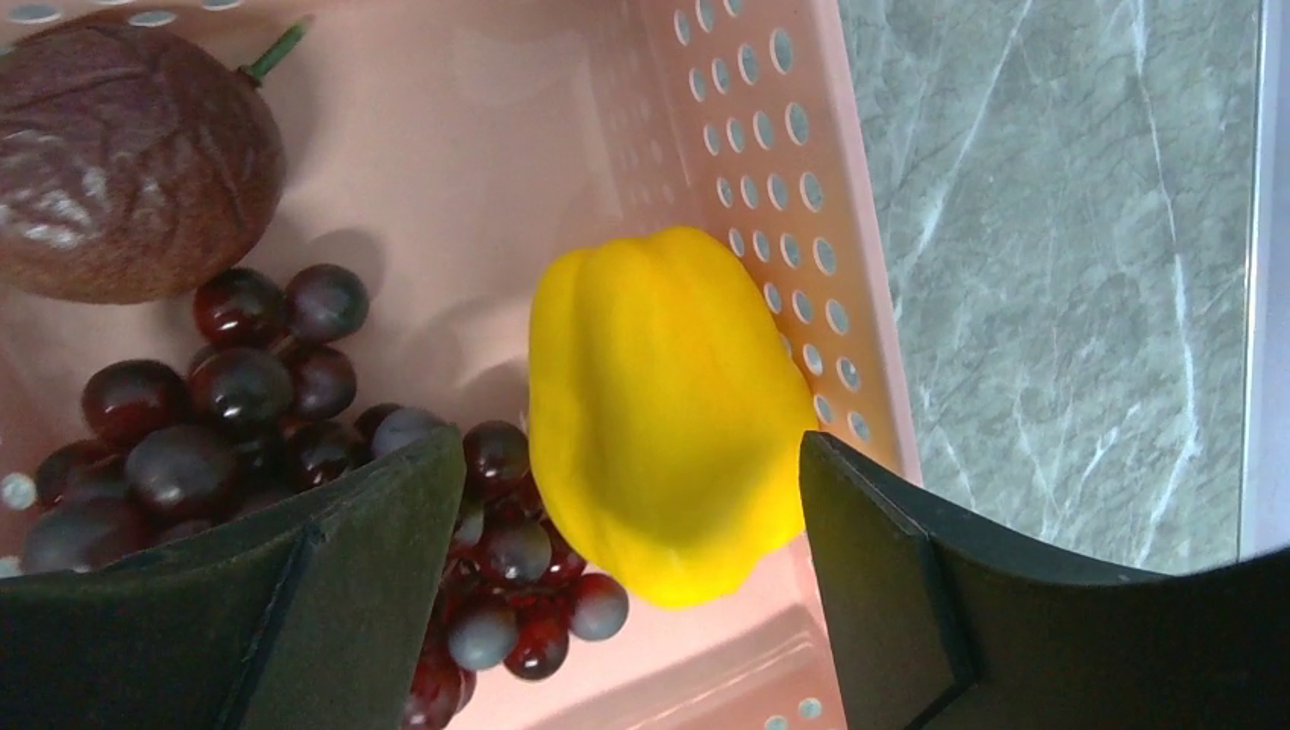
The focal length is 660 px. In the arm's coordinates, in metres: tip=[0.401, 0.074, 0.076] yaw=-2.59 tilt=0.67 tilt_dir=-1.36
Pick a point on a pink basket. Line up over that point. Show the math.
Pink basket: pixel (513, 130)
Going straight down, the gripper lands at: (630, 444)
Gap right in the picture ≈ -0.019 m
Gap up in the picture ≈ 0.074 m
Picture right, in the arm's axes = (cos(yaw), sin(yaw)) = (cos(-2.59), sin(-2.59)) = (-0.852, -0.524)
Picture up, in the arm's axes = (-sin(yaw), cos(yaw)) = (0.524, -0.852)
Move = gap right × picture right + gap up × picture up = -0.019 × (-0.852, -0.524) + 0.074 × (0.524, -0.852) = (0.055, -0.053) m
Goal = tip + move = (0.401, 0.074) + (0.055, -0.053) = (0.456, 0.021) m
Length of the move = √(0.055² + (-0.053)²) = 0.076 m
Lined up before moving (within 0.02 m)? 0.076 ≥ 0.02, so no
